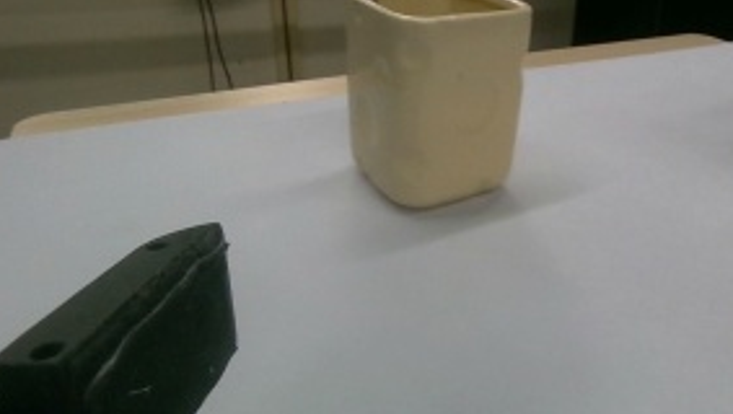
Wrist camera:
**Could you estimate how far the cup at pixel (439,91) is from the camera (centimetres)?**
27.5 cm

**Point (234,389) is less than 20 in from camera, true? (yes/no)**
yes

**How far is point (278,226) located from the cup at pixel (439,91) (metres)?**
0.112 m

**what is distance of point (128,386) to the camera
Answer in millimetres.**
66 mm

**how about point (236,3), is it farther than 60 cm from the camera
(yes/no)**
yes

